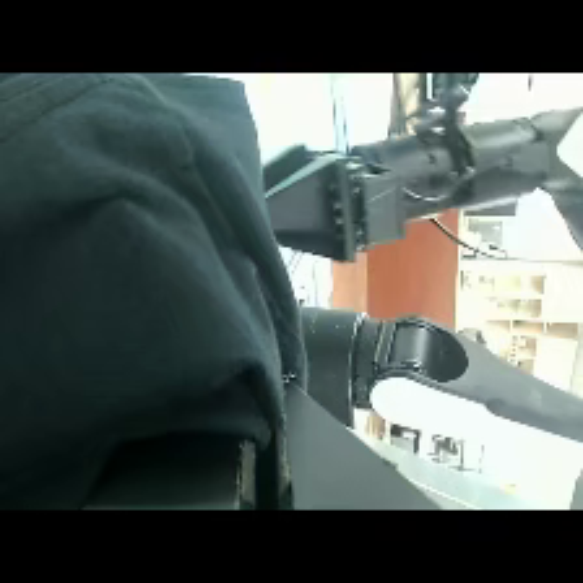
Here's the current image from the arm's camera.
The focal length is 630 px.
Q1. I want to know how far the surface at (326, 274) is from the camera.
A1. Approximately 77.1 centimeters.

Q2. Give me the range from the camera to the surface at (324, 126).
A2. Approximately 71.2 centimeters.

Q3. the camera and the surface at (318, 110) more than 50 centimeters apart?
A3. Yes.

